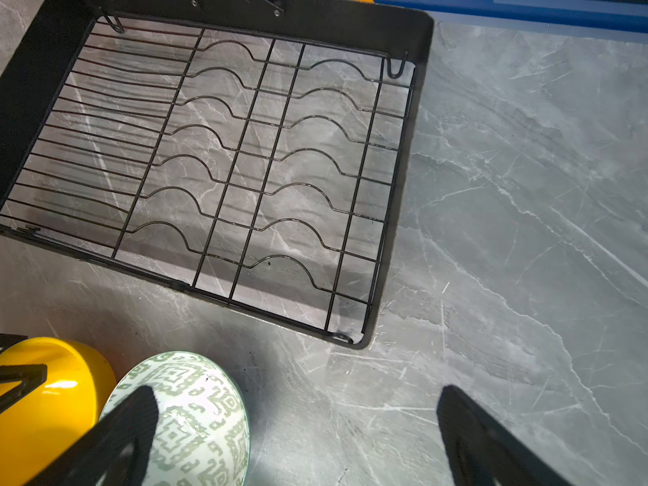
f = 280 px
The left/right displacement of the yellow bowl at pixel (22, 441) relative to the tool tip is 23.8cm left.
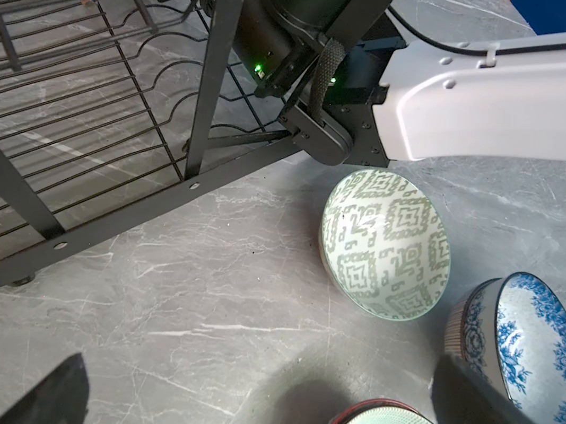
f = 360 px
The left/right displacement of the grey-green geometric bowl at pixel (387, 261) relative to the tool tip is 12.3cm right.
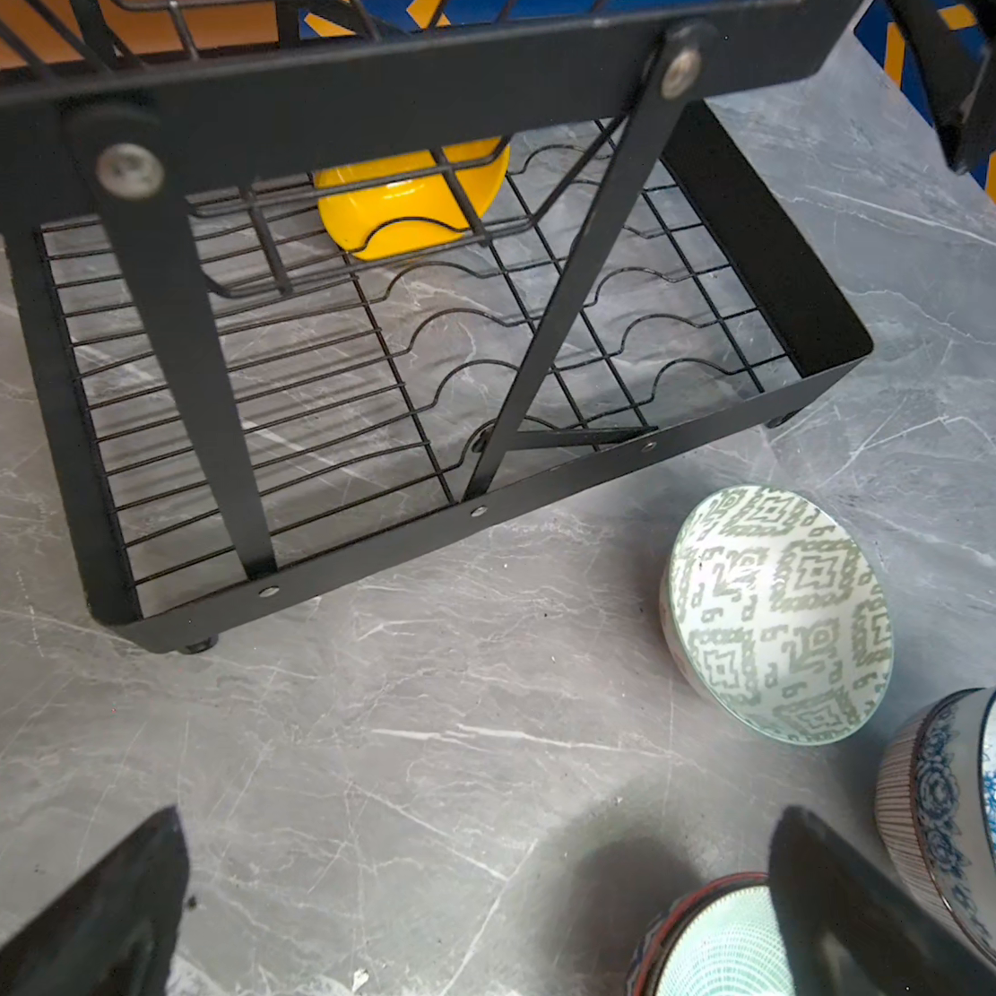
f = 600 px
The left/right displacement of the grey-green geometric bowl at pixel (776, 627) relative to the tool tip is 16.9cm right.
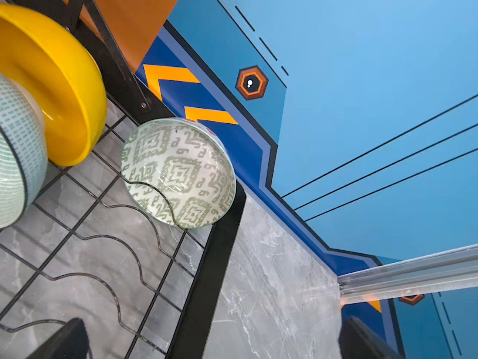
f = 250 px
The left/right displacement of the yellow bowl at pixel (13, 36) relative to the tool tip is 14.5cm left.
